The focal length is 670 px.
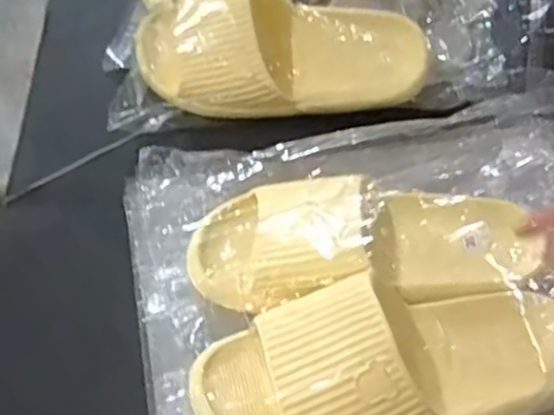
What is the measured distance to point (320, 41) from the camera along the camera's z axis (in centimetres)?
60.0

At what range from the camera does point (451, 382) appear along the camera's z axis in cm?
41.9

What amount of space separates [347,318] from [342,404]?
50mm

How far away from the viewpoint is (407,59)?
0.555 m

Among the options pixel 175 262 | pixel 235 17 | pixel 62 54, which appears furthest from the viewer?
pixel 62 54

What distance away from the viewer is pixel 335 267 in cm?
40.8

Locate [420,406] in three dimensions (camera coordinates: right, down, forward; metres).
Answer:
(0.083, 0.115, 0.377)

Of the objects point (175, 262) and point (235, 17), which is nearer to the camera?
point (175, 262)

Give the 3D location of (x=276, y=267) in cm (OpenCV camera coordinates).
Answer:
(0.0, 4.0, 43.8)

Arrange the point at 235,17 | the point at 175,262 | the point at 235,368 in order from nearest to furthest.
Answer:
the point at 235,368 → the point at 175,262 → the point at 235,17

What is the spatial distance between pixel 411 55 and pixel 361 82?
0.152 feet

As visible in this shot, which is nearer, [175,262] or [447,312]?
[447,312]

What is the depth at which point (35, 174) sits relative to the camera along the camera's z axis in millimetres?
547

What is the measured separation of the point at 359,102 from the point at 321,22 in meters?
0.086

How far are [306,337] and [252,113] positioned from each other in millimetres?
239

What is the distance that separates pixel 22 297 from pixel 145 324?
0.096m

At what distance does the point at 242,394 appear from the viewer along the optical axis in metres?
0.398

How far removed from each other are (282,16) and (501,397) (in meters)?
0.346

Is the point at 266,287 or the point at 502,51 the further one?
the point at 502,51

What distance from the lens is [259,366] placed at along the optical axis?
0.407 m

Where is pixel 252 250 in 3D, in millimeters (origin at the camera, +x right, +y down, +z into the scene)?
(-16, 30, 452)

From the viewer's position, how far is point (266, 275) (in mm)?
442

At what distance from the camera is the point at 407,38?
56.3 centimetres
